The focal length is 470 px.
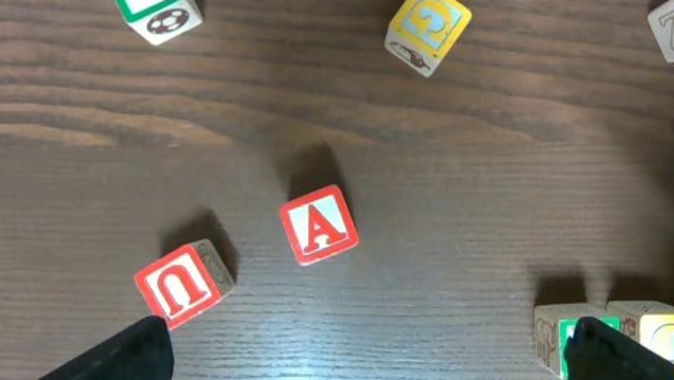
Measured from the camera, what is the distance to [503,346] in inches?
9.63

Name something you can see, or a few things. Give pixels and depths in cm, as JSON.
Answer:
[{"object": "cube", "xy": [320, 225], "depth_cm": 21.7}]

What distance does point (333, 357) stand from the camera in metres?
0.25

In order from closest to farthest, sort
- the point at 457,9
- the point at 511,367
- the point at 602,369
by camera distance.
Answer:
the point at 602,369
the point at 457,9
the point at 511,367

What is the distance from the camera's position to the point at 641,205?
245 mm

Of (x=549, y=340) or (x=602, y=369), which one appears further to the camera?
(x=549, y=340)

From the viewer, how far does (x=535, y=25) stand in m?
0.25

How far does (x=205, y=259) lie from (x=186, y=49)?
0.368 ft

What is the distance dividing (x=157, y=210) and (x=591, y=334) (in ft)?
0.71

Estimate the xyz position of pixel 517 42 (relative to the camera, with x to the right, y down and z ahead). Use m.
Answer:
(0.099, -0.081, 0.249)

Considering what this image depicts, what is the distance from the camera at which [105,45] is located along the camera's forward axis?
0.25 metres

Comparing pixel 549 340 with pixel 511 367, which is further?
pixel 511 367

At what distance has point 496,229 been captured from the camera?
24.6 cm

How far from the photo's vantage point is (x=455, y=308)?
24.6cm

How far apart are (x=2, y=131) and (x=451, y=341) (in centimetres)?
25.9

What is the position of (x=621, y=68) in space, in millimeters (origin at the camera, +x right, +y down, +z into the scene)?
(158, -68, 247)

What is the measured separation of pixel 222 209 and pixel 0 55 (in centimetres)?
14.2

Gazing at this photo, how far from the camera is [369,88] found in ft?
0.82
